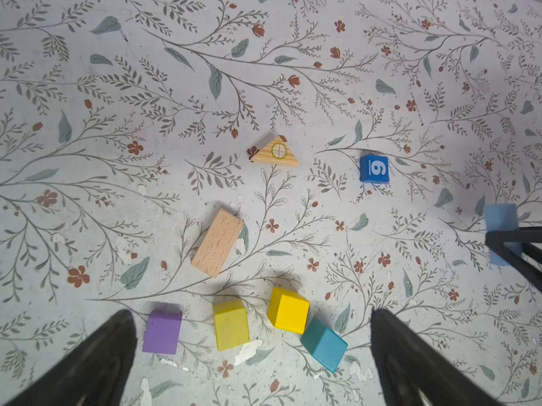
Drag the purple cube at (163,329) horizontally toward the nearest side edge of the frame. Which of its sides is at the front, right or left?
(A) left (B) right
(A)

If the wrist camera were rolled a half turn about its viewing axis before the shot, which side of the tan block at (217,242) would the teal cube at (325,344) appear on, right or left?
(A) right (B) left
(B)

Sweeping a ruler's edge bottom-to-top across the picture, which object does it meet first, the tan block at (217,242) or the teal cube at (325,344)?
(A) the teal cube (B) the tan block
(A)

